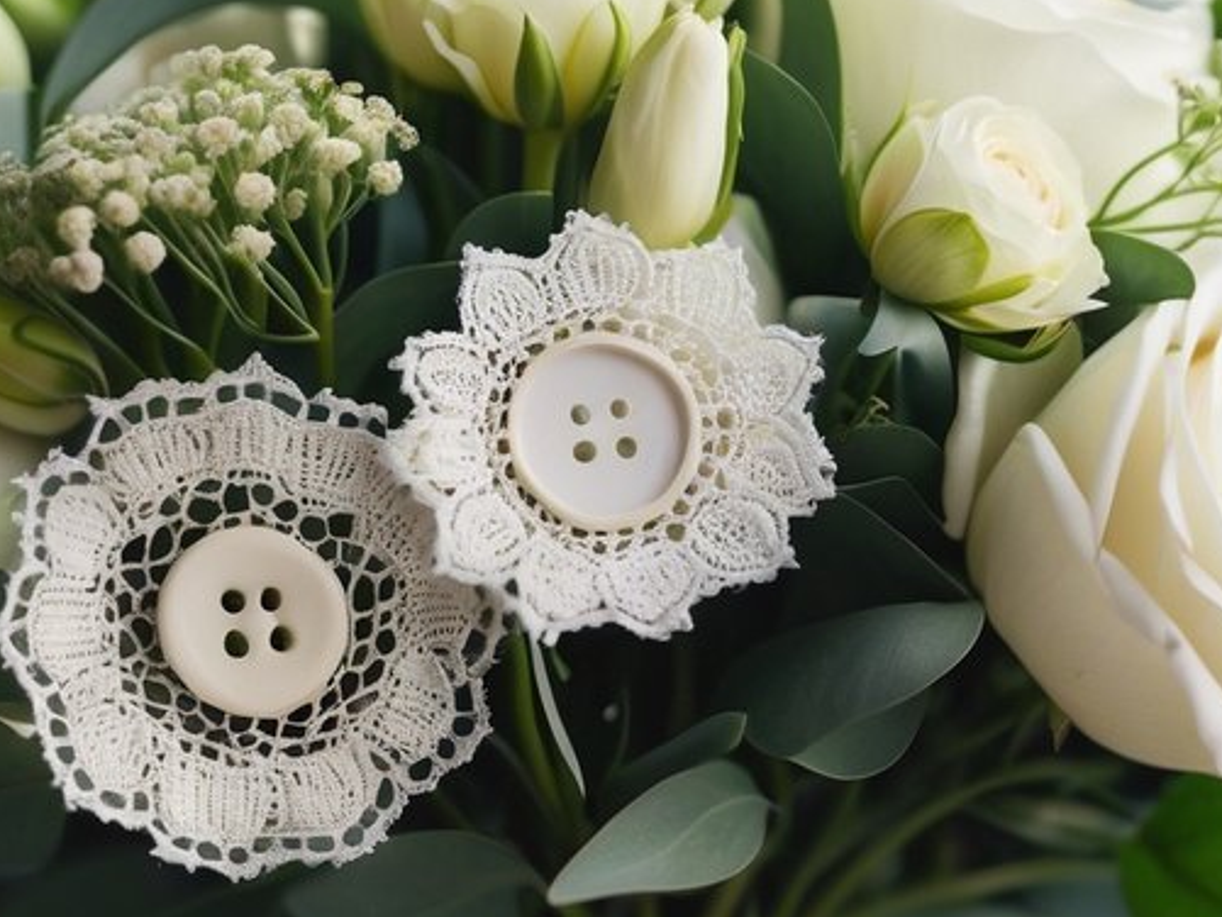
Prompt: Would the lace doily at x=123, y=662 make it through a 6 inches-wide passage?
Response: yes

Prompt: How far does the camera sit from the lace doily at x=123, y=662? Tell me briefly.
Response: The depth is 21 inches.

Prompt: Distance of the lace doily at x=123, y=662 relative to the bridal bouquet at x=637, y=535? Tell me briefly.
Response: roughly 3 inches

